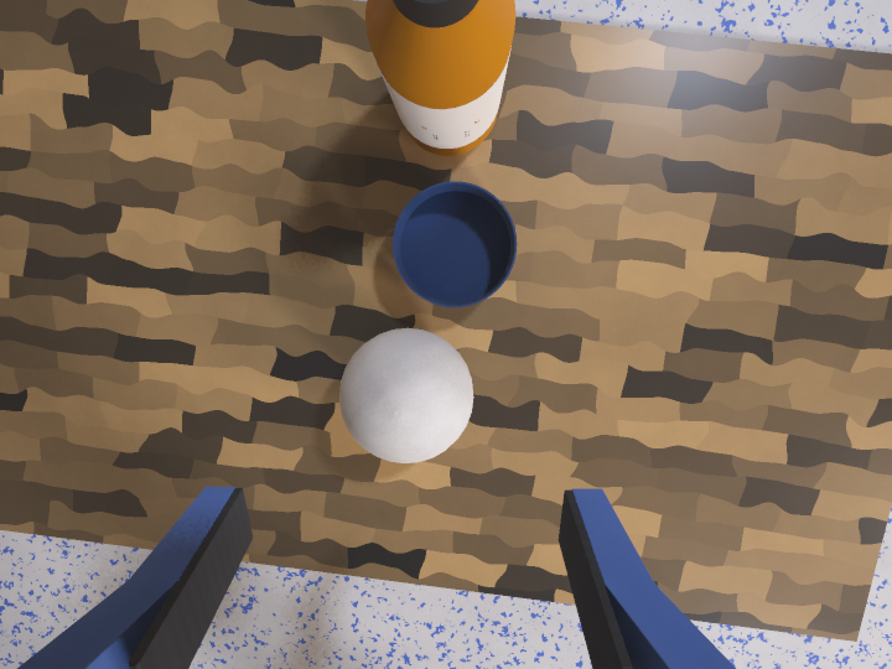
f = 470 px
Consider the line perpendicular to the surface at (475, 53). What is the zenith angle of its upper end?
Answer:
approx. 61 degrees
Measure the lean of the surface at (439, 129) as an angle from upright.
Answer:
approx. 0 degrees
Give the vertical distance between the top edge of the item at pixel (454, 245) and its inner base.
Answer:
approx. 2.1 cm
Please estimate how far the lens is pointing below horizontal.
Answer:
approx. 82 degrees
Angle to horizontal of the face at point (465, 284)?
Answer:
approx. 0 degrees
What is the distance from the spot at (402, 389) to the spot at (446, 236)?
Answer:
approx. 9.3 cm
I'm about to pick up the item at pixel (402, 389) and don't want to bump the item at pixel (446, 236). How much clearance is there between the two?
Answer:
approx. 1.4 cm
